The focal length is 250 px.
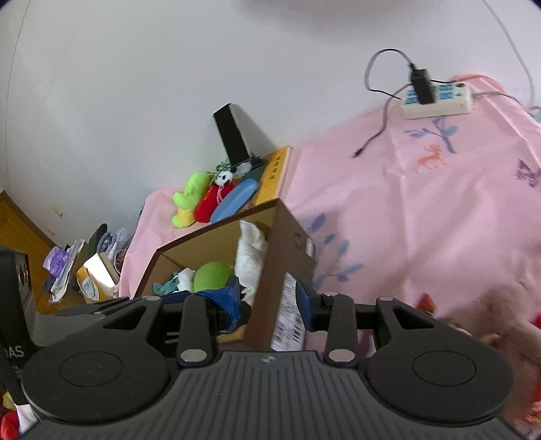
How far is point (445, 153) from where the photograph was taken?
0.339 metres

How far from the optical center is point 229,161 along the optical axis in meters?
0.688

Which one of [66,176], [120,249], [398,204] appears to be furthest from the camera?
[66,176]

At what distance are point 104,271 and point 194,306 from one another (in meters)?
0.946

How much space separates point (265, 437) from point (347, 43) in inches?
24.73

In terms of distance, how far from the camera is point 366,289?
0.967 ft

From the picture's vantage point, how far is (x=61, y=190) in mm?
1105

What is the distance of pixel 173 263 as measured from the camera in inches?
20.49

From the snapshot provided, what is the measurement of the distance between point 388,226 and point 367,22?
17.76 inches

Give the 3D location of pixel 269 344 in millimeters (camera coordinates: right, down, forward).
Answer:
(-1, 127, 238)

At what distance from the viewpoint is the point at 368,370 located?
49mm

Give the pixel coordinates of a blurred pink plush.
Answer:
(507, 325)

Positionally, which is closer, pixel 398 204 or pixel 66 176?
pixel 398 204

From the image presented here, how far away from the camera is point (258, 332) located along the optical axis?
232 mm

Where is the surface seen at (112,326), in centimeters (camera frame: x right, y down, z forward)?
(-5.1, 3.4, 6.4)

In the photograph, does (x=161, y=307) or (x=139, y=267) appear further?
(x=139, y=267)

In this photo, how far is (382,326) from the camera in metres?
0.072

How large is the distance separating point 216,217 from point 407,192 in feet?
1.395
